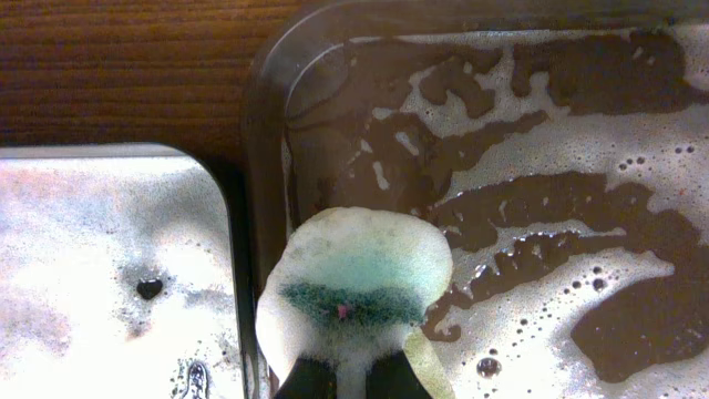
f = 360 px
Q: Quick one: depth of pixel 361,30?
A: 0.141 metres
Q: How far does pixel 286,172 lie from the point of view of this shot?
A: 0.155 metres
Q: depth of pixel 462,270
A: 0.160 metres
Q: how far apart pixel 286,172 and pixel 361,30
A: 0.065 metres
